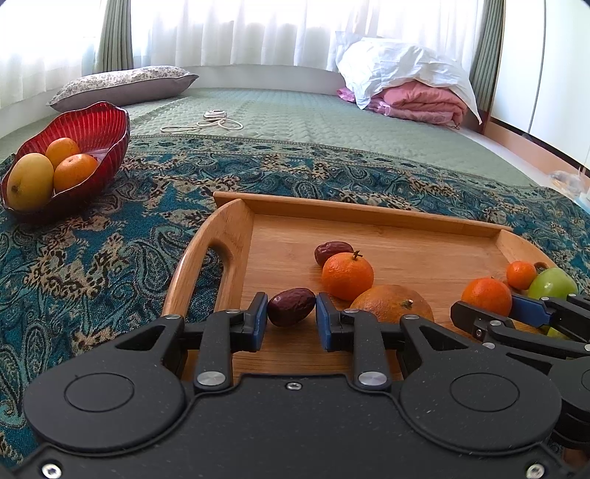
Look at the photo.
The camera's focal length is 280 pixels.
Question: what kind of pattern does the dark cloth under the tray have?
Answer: it has an ornate paisley-style pattern.

Question: How far away from the viewer does pixel <176, 147> sit, in inches? Just the number.
Answer: 17.3

Question: The dark date at <291, 307> nearer to the lens than the paisley bedspread at <111, 265>? (Y/N)
Answer: Y

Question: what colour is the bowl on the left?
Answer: the bowl is red.

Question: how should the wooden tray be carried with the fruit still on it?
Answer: keep it level, using both handles

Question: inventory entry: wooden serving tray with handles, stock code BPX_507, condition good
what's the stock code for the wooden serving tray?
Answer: the stock code is BPX_507.

